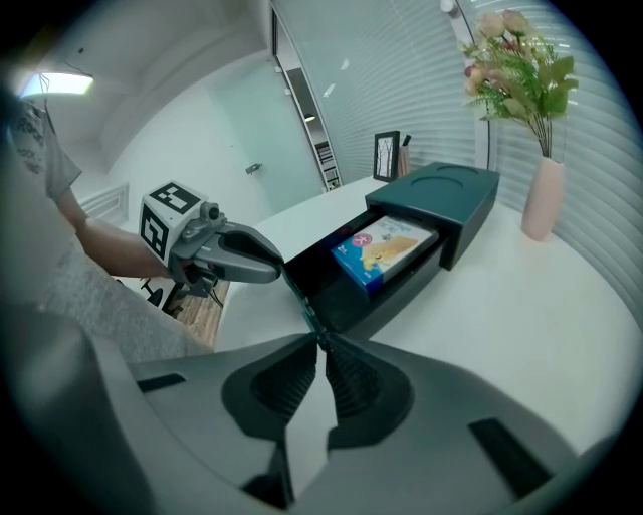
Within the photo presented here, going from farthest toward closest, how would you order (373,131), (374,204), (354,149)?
(354,149), (373,131), (374,204)

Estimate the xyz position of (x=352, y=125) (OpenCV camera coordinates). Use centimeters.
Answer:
(15.7, -73.4, 66.7)

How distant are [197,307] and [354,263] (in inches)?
95.69

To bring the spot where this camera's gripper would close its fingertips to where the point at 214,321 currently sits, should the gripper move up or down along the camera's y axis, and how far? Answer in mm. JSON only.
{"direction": "down", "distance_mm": 636}

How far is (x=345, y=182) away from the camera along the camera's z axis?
1.215m

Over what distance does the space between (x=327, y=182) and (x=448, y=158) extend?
2020 mm

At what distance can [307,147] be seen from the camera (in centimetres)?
178.2

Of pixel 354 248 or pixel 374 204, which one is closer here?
pixel 354 248

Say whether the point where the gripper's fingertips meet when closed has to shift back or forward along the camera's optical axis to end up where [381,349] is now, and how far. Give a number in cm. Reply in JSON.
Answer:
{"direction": "back", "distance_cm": 3.5}

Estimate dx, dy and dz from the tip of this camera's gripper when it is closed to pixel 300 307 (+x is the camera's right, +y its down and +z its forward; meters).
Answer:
(-0.024, 0.013, 0.092)

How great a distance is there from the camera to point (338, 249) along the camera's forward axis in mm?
204

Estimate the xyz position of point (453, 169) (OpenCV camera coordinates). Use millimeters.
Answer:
(255, -175, 216)

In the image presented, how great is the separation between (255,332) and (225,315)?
0.091m

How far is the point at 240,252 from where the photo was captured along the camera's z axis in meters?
0.172

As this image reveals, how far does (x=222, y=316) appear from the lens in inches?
9.24

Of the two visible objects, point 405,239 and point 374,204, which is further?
point 374,204

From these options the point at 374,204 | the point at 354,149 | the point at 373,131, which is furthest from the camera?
the point at 354,149

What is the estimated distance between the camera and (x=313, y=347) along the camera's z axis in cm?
9.9

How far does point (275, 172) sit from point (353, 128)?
1.508m

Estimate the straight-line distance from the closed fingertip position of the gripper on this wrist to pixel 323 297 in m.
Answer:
0.088

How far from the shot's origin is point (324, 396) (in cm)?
11.0

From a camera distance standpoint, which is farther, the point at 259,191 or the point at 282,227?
the point at 259,191

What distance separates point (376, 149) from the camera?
43.7 centimetres

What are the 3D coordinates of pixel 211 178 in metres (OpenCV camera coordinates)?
(-1.547, -1.105, 1.665)

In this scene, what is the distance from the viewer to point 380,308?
13.3cm

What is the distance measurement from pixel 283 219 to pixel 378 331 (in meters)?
0.430

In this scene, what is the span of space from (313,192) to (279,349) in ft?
7.601
